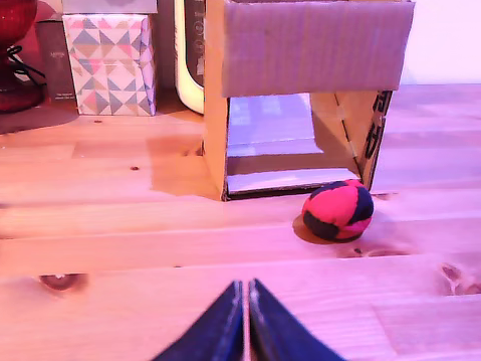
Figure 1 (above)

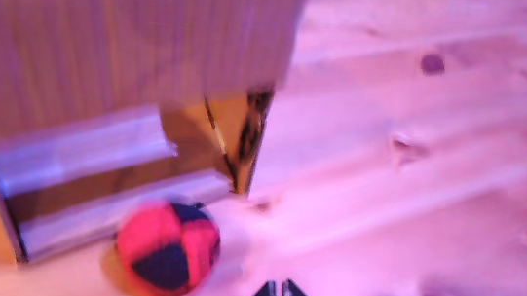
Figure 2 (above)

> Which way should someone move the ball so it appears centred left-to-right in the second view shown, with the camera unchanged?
Right
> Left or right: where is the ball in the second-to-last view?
Right
